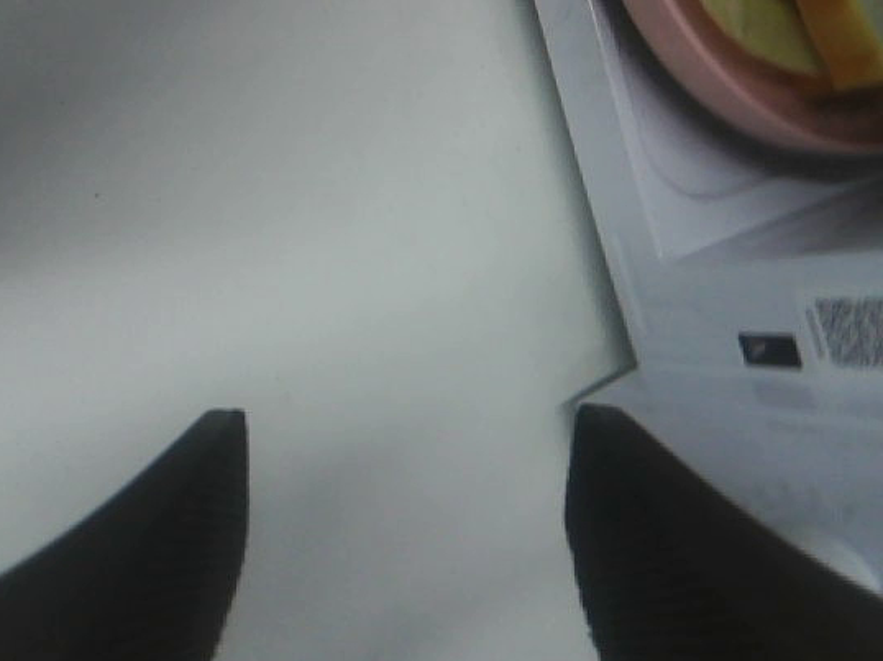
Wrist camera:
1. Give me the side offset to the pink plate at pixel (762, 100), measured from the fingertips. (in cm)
Right by 12.3 cm.
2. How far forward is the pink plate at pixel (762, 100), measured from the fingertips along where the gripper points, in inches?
6.9 in.
